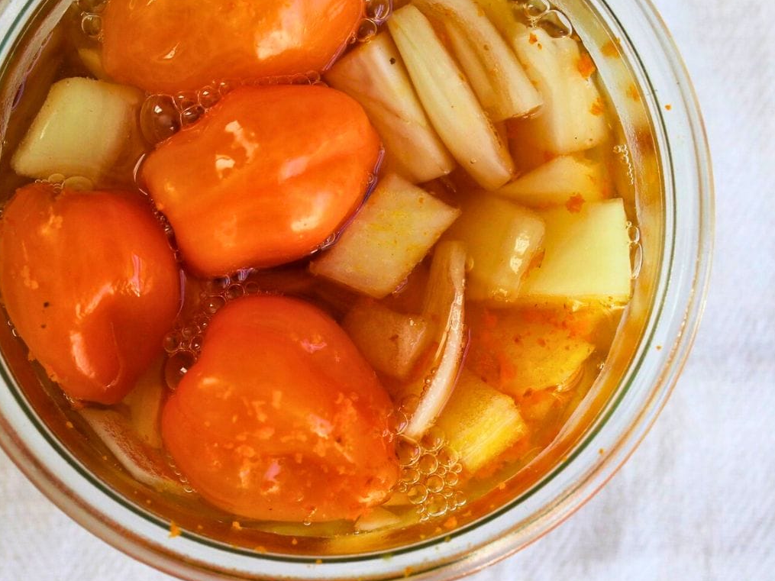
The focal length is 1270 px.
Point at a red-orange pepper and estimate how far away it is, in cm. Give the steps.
Pixel: (263, 175)
Opposite edges: (169, 219), (369, 126)
Span in the image = sqrt((369 - 169)^2 + (219 - 126)^2) = 221 px
Physical span ≈ 3.1 cm
Distance = focal length * physical span / span in the image = 1270 * 3.1 / 221 = 17.8 cm
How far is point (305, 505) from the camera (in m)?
0.185
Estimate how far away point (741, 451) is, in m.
0.226
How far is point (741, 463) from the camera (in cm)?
22.6
